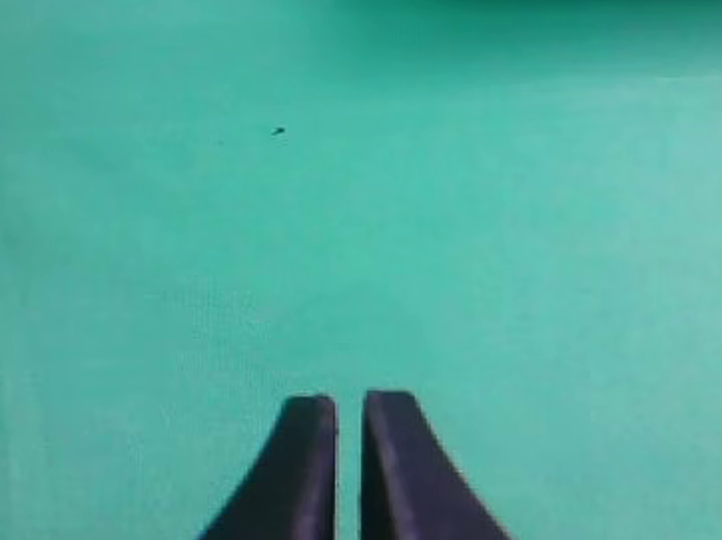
The depth of point x=683, y=501 is twenty-six centimetres.
The z-distance from the camera to point x=210, y=216 is thirty-five centimetres.
The camera sees point x=509, y=401 at a depth of twenty-nine centimetres.
The distance separating point x=393, y=172 and point x=306, y=497 is roughly twenty-eight centimetres.
The range from the camera to point x=352, y=333 is thirty-one centimetres.
Point x=561, y=355 and point x=393, y=172 differ in depth, and the closer of them is point x=561, y=355.
The depth of point x=306, y=497 is nine centimetres.
